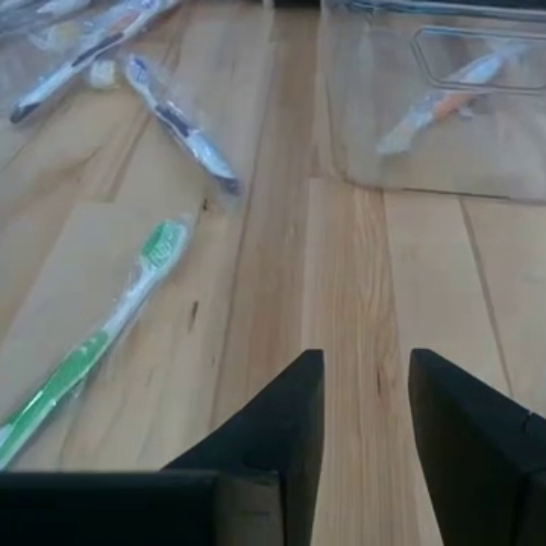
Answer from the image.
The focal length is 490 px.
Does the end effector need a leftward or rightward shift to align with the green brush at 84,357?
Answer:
left
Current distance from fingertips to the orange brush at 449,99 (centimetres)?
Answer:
17.6
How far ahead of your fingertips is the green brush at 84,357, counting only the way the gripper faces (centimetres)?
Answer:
8.3
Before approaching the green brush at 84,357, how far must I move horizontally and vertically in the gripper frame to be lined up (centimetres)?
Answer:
11.2 left / 4.5 down
